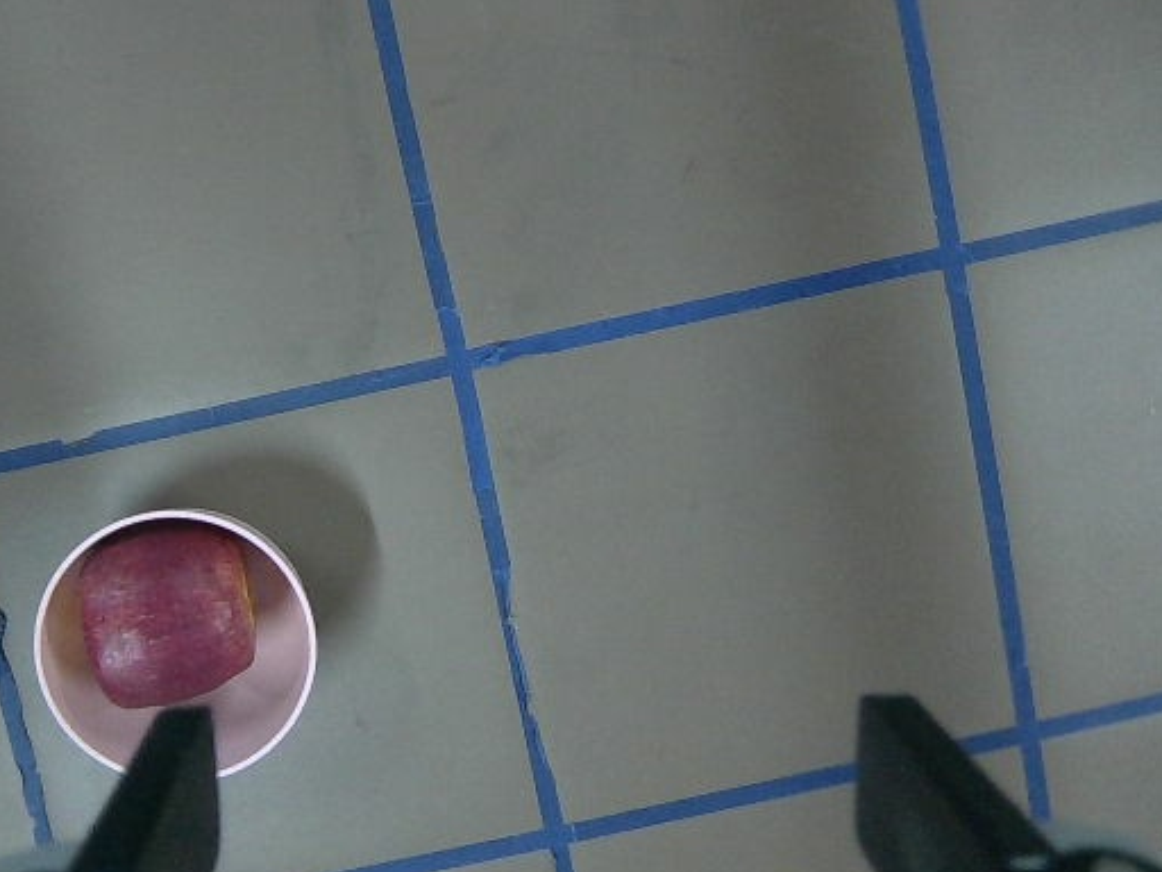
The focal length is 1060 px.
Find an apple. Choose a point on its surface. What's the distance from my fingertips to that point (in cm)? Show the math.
Where the fingertips would meet: at (530, 726), depth ≈ 16.0 cm
Apple: at (162, 587), depth ≈ 44.2 cm
Forward = object depth − fingertip depth = 44.2 − 16.0 = 28.2 cm
Right of the fingertips ≈ -13.3 cm
Down from the fingertips ≈ 4.3 cm
Total distance = √(forward² + right² + down²) = √(28.2² + (-13.3)² + 4.3²) = 31.5 cm
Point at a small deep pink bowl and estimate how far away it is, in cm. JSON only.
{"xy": [257, 707], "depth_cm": 48.0}
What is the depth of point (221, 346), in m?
0.489
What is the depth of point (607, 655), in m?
0.506
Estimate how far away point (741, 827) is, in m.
0.516
